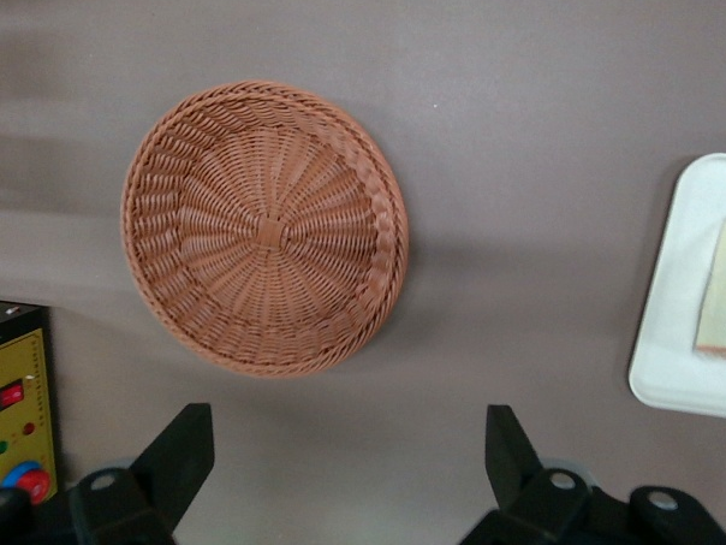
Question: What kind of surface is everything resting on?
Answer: Things are resting on a plain, smooth grey surface.

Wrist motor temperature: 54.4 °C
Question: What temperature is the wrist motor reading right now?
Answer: 54.4 °C

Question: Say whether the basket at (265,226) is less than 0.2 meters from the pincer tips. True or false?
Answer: False.

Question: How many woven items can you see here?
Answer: There is one.

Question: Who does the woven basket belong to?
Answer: I can't tell from the photo who owns it.

